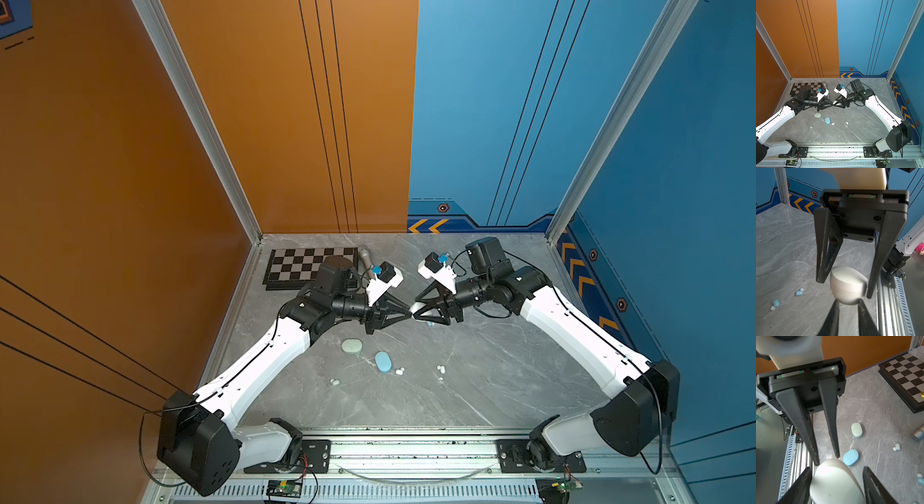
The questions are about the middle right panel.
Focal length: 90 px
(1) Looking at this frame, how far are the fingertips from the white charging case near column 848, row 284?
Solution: 2.1 centimetres
